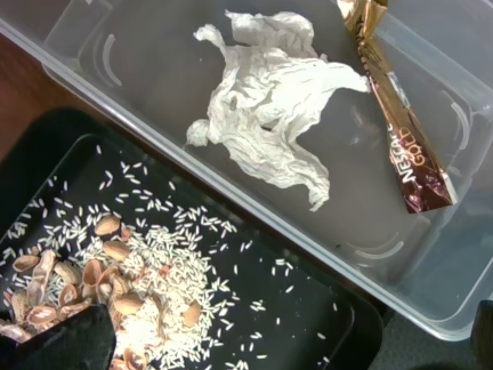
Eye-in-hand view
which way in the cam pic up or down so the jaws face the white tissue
The gripper should go up.
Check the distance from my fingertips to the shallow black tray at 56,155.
Around 25.2 cm to the shallow black tray at 56,155.
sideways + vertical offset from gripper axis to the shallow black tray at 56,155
The alignment correction needed for the shallow black tray at 56,155 in gripper coordinates is 17.4 cm to the left and 2.2 cm down.
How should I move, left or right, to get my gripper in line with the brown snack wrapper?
The answer is right.
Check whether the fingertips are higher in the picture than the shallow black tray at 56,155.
No.
